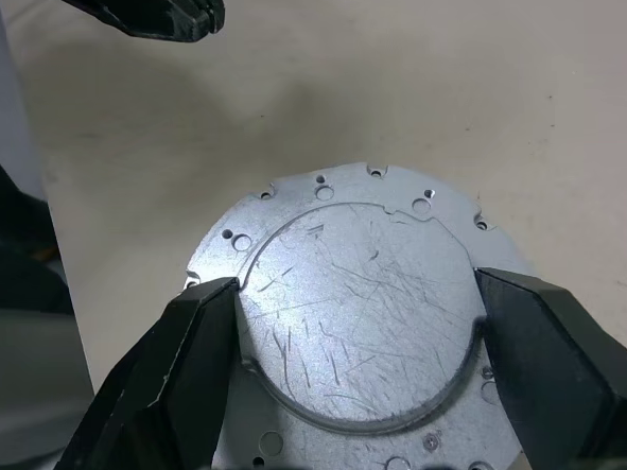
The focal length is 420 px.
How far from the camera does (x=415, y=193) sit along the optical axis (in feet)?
0.351

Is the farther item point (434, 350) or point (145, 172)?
point (145, 172)

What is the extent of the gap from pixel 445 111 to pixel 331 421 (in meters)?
0.126

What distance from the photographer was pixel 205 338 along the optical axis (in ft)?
0.250

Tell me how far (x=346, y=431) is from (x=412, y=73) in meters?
0.143

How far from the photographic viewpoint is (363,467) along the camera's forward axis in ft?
0.265

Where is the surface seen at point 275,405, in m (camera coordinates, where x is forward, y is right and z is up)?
(0.088, -0.008, -0.036)

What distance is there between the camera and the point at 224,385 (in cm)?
8.8

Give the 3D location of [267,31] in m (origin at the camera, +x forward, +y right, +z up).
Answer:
(0.186, -0.020, 0.090)

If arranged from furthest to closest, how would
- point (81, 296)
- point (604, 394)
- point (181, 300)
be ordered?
point (81, 296)
point (181, 300)
point (604, 394)

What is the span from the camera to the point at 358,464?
0.266 feet

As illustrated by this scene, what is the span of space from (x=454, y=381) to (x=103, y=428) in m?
0.065

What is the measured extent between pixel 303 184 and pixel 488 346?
0.195 ft

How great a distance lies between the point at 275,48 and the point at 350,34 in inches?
1.33

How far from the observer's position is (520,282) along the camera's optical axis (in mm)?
82

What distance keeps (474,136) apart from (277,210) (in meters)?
0.091

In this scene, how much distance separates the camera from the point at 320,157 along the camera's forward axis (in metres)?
0.156

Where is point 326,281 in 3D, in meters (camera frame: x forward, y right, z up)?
(0.097, 0.003, -0.011)

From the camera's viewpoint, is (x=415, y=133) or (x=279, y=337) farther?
(x=415, y=133)

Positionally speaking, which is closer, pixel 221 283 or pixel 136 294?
pixel 221 283

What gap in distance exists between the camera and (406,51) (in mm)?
179

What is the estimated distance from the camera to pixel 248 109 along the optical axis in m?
0.169

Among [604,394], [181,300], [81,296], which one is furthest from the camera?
[81,296]
